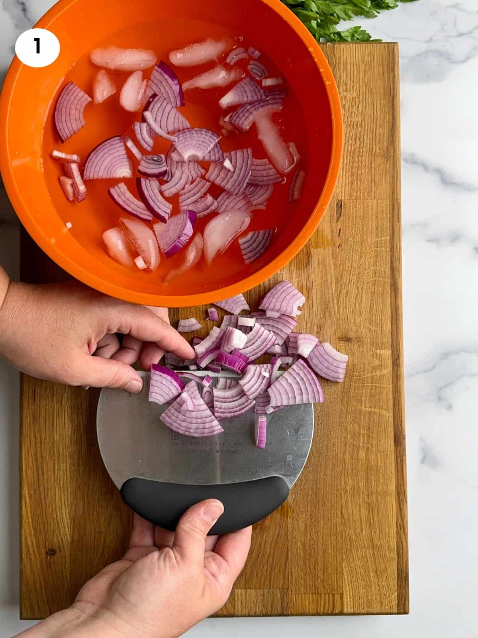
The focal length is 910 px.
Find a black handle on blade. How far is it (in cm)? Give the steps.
Pixel: (186, 496)
Edges: (124, 500), (284, 500)
Size in the image = 284 - 124 = 160 px
Real size ≈ 11.7 cm
Distance = focal length * real size / size in the image = 910 * 11.7 / 160 = 66.5 cm
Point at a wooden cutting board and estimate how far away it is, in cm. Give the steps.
Pixel: (350, 424)
Edges: (43, 615), (395, 48)
Size in the image = sqrt((395 - 43)^2 + (615 - 48)^2) = 667 px
Real size ≈ 50.3 cm
Distance = focal length * real size / size in the image = 910 * 50.3 / 667 = 68.6 cm
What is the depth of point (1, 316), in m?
0.638
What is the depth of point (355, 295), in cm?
69.0
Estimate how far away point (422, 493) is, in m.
0.747
